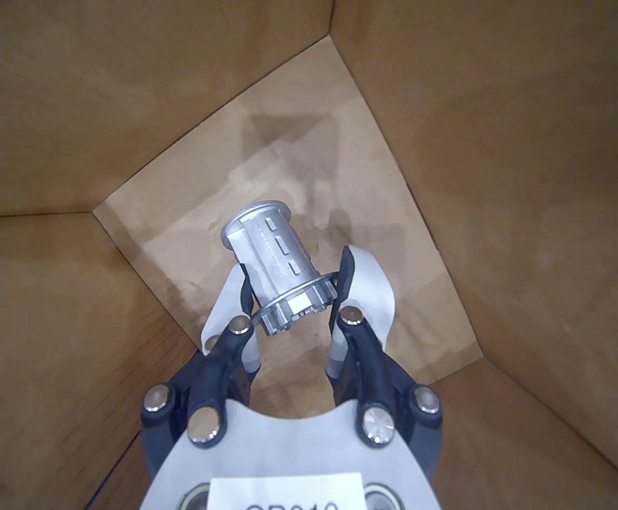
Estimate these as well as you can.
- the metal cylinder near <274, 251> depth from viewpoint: 113 millimetres.
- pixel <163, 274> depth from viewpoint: 198 millimetres.
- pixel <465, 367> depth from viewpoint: 217 millimetres.
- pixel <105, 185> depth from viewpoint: 166 millimetres.
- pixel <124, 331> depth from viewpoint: 158 millimetres.
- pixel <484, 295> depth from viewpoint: 156 millimetres.
